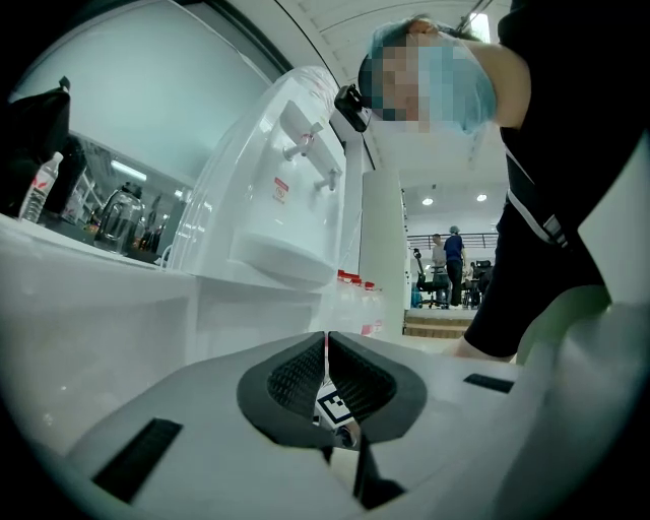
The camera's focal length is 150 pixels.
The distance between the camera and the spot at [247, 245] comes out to 6 inches.
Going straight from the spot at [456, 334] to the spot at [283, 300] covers 85 inches.
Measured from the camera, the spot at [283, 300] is 11 inches away.
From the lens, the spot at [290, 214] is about 11 inches away.
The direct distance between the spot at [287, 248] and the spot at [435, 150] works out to 151 inches.
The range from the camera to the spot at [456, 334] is 55 inches.
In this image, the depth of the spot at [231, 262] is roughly 6 inches.
